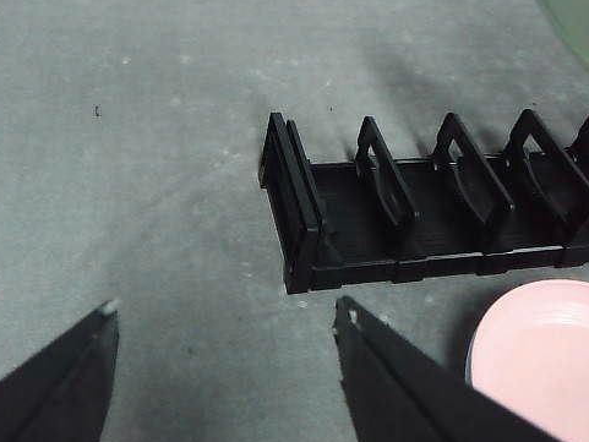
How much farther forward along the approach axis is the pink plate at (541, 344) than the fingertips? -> 23.3 centimeters
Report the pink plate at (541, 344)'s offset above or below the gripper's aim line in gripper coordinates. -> down by 18.0 centimeters
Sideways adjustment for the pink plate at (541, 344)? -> right by 22.6 centimeters
